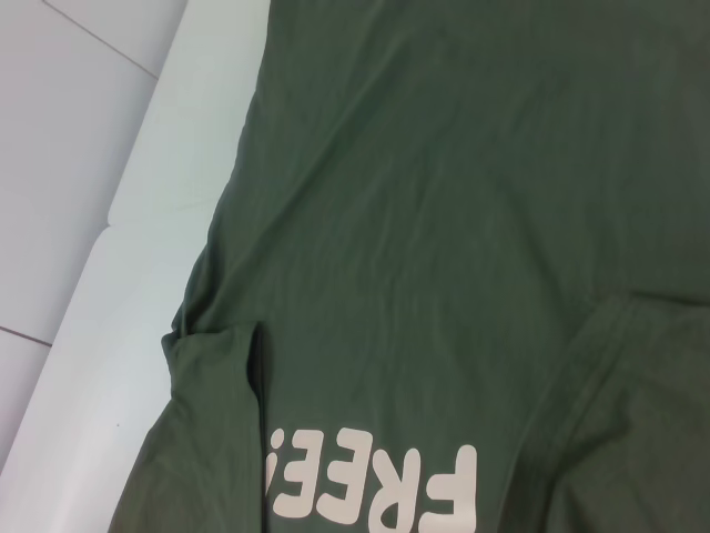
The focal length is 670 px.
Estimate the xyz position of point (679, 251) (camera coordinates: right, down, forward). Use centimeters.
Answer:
(14.8, -0.8, 31.6)

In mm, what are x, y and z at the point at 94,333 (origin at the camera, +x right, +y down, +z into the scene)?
(-286, 69, 725)

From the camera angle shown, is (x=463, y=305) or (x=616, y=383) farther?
(x=463, y=305)

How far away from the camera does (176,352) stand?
1.770 feet

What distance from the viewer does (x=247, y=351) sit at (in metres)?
0.499

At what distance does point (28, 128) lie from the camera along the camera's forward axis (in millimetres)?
805

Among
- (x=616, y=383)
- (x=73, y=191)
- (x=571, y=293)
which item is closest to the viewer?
(x=616, y=383)

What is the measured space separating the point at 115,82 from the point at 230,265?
43.7cm

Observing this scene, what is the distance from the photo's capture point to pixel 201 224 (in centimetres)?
66.0

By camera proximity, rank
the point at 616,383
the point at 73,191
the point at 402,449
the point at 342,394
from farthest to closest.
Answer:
the point at 73,191 > the point at 342,394 > the point at 402,449 > the point at 616,383

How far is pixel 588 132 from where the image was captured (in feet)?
1.246

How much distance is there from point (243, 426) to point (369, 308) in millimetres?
128

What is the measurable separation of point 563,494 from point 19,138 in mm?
742

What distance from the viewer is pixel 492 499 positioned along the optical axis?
33.0cm

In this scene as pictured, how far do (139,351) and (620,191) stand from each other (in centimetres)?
46.7

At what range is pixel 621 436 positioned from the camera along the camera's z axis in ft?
0.979

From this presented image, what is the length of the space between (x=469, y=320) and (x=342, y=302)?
11.1 cm

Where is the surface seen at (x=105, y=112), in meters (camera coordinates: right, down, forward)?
(-0.328, -0.200, 0.869)

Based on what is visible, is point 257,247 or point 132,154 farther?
point 132,154

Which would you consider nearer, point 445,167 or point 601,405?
point 601,405

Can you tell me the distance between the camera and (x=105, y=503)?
1.884 ft

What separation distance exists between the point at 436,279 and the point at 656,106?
153mm

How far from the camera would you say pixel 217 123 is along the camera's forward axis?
721mm
